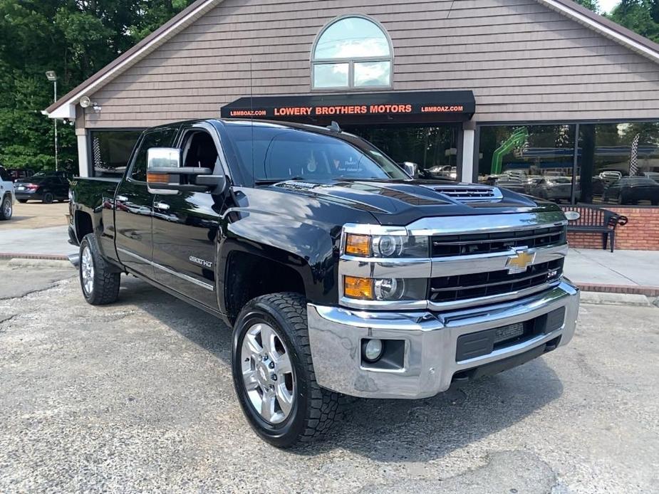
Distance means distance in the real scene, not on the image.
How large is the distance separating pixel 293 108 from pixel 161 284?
277 inches

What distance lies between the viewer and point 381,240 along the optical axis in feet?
8.20

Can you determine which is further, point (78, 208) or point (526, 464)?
point (78, 208)

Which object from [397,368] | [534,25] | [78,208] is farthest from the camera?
[534,25]

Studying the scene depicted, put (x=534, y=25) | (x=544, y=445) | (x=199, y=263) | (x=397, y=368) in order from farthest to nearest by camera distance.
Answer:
(x=534, y=25), (x=199, y=263), (x=544, y=445), (x=397, y=368)

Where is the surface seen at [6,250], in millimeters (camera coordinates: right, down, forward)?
(-5904, 72, 9570)

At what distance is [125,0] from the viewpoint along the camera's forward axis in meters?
29.9

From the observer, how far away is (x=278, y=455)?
288cm

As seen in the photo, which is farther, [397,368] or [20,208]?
[20,208]

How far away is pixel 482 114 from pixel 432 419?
8.58m

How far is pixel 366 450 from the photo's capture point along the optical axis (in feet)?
9.64

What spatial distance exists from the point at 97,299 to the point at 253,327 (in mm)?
3497

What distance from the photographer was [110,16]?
2972 cm

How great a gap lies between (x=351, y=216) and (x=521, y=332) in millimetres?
1224

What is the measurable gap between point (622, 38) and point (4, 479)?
11.3 meters

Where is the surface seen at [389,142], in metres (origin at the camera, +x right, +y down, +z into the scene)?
(1.33, -2.34, 11.66)

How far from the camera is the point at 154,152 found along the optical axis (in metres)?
3.47

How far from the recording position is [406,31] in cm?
1085

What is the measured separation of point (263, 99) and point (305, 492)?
390 inches

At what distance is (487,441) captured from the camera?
3.07 metres

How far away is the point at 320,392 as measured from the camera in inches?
106

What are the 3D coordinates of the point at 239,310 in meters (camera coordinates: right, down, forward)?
(-0.60, 0.42, 3.45)
